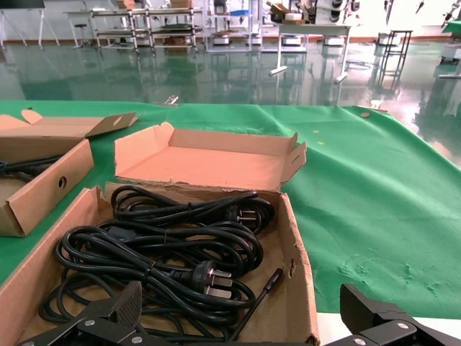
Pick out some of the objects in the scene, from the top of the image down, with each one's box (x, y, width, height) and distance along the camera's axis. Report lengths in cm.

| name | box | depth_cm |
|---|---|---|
| metal shelf cart | [204, 0, 49, 53] | 412.4 |
| metal shelf cart | [257, 0, 51, 53] | 395.3 |
| metal shelf cart | [146, 7, 57, 45] | 411.1 |
| metal shelf cart | [91, 9, 62, 45] | 432.0 |
| white folding table | [269, 24, 83, 59] | 262.4 |
| black stool | [383, 30, 30, 39] | 395.2 |
| green cloth | [0, 101, 461, 218] | 37.6 |
| open cardboard box | [0, 110, 136, 126] | 33.6 |
| open cardboard box | [0, 123, 320, 223] | 44.7 |
| black power cable | [0, 155, 62, 27] | 45.5 |
| black power cable | [39, 187, 242, 156] | 29.7 |

